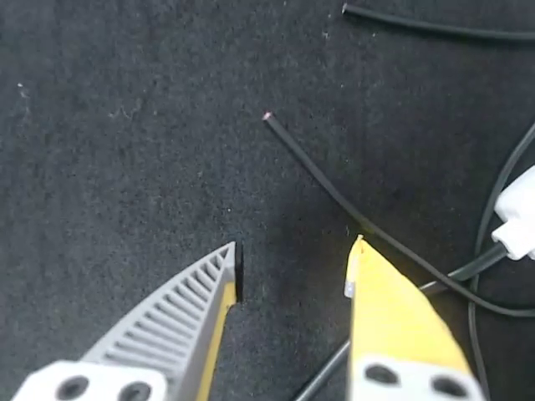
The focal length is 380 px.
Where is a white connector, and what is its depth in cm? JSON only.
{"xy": [520, 213], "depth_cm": 12.8}
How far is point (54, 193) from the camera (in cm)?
15.2
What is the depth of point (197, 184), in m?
0.148
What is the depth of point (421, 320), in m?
0.090
